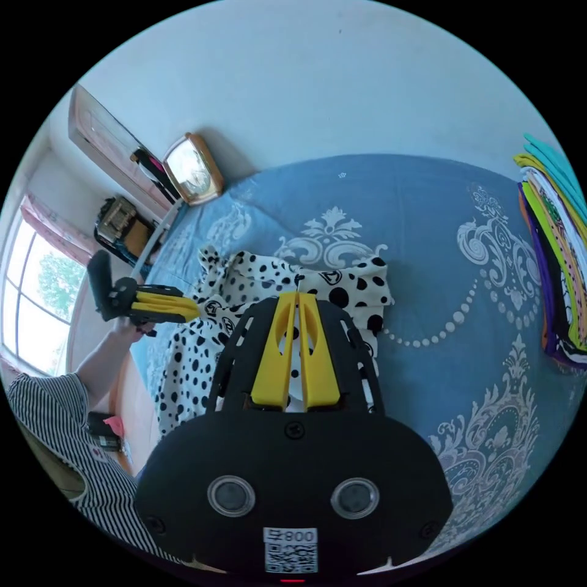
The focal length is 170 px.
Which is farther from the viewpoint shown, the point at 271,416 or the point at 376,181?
the point at 376,181

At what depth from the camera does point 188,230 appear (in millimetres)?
887

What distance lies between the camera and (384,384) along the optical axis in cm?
25.2

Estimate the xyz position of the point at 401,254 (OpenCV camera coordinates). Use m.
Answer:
(0.228, -0.094, 0.323)

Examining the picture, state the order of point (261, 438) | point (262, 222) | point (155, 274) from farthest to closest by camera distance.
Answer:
1. point (155, 274)
2. point (262, 222)
3. point (261, 438)

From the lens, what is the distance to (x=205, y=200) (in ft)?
3.044

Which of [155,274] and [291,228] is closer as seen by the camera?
[291,228]

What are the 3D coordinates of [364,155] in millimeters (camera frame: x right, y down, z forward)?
(256, -536, 483)

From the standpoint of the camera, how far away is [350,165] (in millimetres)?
487

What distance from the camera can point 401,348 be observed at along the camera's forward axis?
263 millimetres

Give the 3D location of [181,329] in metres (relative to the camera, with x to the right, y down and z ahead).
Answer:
(-0.405, 0.111, 0.518)

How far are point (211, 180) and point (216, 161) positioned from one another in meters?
0.124

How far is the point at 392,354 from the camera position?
0.875 feet

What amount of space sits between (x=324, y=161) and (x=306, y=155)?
0.391ft

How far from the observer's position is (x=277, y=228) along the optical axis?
51.5 cm

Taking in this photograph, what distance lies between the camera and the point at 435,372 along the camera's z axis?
21.9 centimetres

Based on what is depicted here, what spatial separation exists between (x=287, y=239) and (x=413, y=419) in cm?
51.5

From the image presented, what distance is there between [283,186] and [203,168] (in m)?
0.586

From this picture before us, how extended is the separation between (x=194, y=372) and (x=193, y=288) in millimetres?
323

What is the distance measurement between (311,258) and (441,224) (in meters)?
0.339

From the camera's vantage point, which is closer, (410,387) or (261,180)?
(410,387)

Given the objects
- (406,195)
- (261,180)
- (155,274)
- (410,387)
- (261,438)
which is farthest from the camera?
(155,274)

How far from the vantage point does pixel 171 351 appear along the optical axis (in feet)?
1.611
